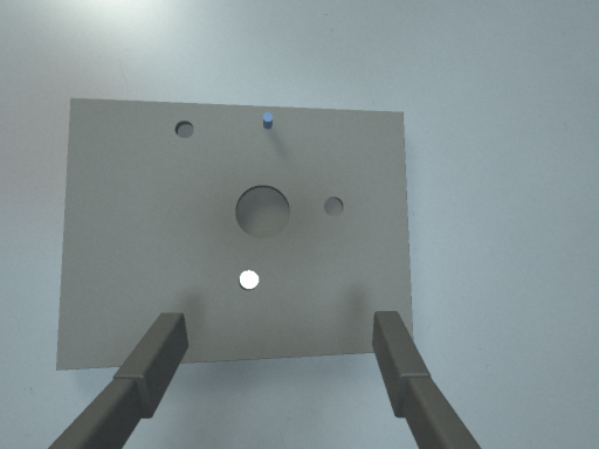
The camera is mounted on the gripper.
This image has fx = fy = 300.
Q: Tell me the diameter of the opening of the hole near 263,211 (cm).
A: approx. 3 cm
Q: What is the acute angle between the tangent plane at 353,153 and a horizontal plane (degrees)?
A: approx. 0°
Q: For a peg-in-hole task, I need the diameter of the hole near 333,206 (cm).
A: approx. 1 cm
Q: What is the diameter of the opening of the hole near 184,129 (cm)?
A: approx. 1 cm
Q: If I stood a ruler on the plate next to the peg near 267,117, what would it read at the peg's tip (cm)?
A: approx. 1 cm
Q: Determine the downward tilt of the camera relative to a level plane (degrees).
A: approx. 82°
